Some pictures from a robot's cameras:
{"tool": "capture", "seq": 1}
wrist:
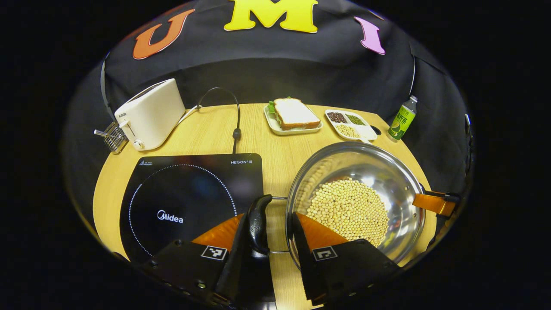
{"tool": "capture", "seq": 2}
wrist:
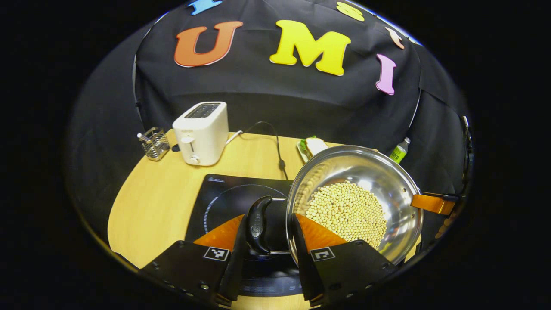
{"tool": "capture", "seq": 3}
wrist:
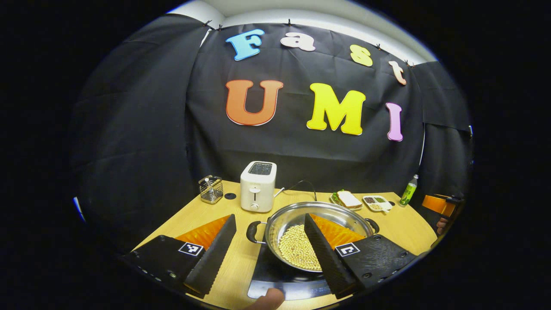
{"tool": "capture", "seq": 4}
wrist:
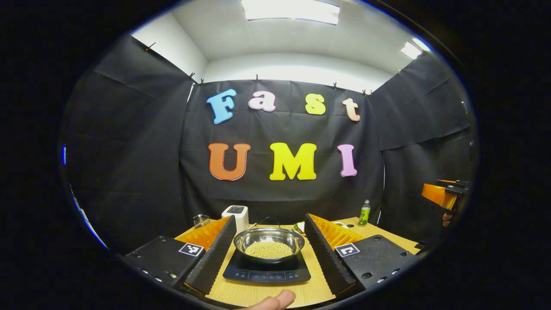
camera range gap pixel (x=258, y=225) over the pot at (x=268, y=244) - 305 mm
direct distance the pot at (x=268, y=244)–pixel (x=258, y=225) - 325 mm
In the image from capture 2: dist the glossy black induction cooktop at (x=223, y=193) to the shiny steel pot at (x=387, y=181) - 359 mm
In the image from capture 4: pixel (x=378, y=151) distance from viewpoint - 958 mm
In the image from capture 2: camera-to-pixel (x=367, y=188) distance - 229 mm
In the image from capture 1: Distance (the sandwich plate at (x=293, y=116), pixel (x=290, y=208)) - 264 mm
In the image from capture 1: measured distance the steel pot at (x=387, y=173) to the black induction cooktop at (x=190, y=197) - 339 mm
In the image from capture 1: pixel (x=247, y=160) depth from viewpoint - 210 mm
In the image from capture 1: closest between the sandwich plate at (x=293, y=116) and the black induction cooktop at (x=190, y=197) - the black induction cooktop
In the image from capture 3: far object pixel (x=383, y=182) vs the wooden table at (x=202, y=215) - pixel (x=383, y=182)
